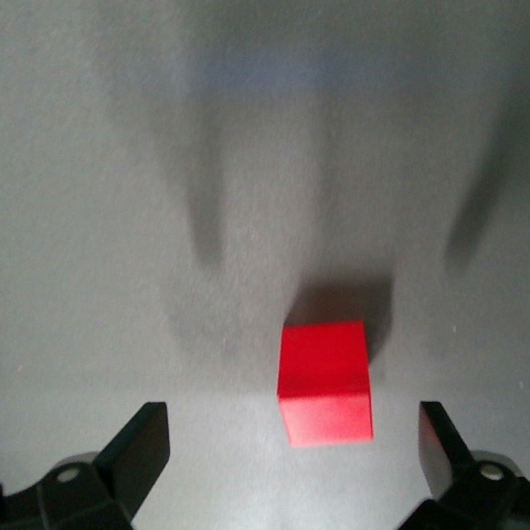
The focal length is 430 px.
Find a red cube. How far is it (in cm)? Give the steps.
Position in the image: (327, 381)
Edge pixels: (319, 324), (328, 445)
Size in the image = sqrt((328 - 319)^2 + (445 - 324)^2) = 121 px
Actual size: about 4.9 cm
Distance = focal length * actual size / size in the image = 430 * 4.9 / 121 = 17.4 cm
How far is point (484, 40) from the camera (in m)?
0.117
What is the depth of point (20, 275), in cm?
16.8
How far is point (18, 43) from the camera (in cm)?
11.8
